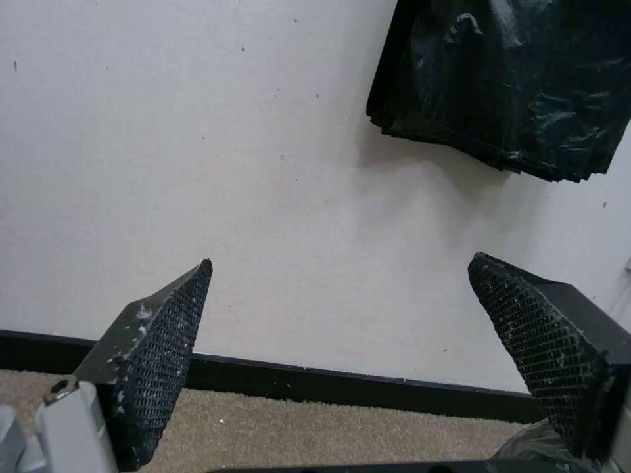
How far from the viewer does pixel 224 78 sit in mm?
421

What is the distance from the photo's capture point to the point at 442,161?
49.4 centimetres

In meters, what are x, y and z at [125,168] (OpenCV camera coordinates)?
(-0.264, -0.076, 0.439)

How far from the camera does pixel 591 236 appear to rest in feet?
1.870

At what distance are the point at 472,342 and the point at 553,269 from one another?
0.578 ft

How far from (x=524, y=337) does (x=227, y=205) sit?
42.8cm

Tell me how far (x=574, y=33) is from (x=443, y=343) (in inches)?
16.17

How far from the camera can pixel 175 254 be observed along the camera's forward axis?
0.486m

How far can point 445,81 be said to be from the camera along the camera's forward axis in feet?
1.233

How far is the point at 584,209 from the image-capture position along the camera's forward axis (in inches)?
21.71

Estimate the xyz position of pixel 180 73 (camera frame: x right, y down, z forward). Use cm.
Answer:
(-17.6, -16.4, 41.3)

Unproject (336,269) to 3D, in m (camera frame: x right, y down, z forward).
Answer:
(0.034, 0.035, 0.528)

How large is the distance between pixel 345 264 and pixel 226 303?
201mm

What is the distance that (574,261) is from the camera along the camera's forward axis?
583mm

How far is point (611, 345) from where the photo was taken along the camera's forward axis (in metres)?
0.077

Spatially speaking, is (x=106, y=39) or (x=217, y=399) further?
(x=217, y=399)

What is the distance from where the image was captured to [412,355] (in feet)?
1.984

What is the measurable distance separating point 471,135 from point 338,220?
0.672ft

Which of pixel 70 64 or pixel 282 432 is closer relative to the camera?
pixel 70 64

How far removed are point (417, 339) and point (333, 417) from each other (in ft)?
0.620

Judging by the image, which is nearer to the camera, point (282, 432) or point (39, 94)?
point (39, 94)
